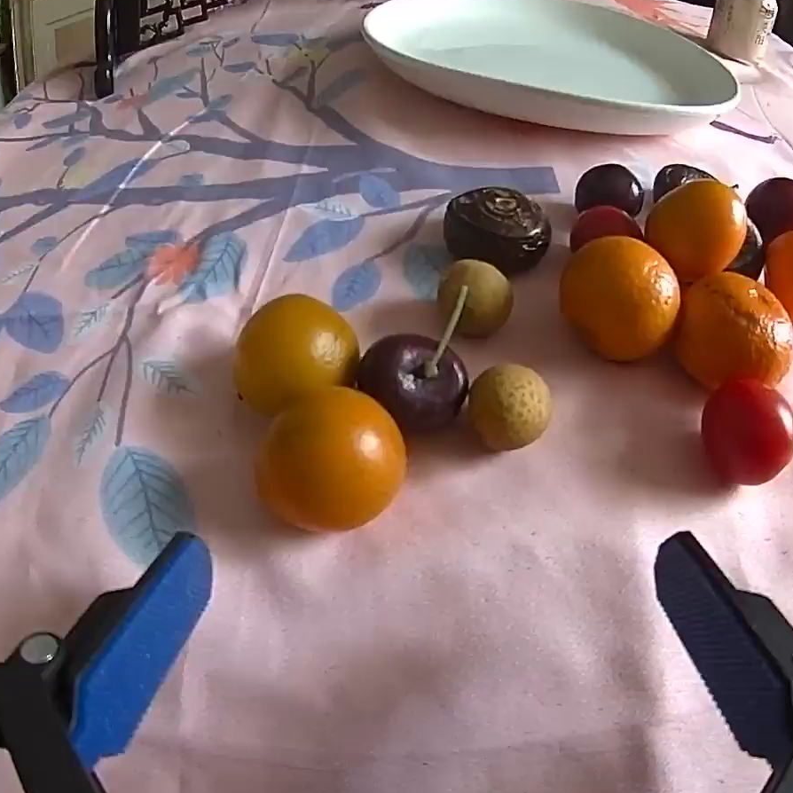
the orange at (619, 294) width across (millimeters) = 40
the white oval plate at (541, 58) distance from the orange at (619, 294) (millimeters) = 275
farther of the red tomato at (748, 422) and the white oval plate at (541, 58) = white oval plate
measured depth of the orange at (619, 294) (millimeters) = 156
